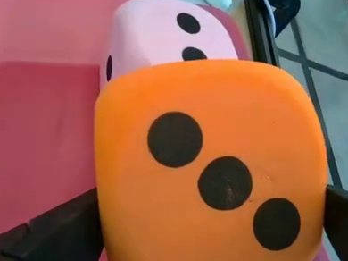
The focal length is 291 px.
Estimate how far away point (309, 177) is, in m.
0.09
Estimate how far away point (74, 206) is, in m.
0.09
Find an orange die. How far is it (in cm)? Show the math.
Position in the image: (211, 177)
Edges: (98, 191), (327, 170)
Span in pixels = √((327 − 98)² + (191 − 170)²) = 230 px
Physical span ≈ 7.1 cm
Distance = focal length × physical span / span in pixels = 291 × 7.1 / 230 = 9.0 cm
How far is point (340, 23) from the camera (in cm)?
245.5
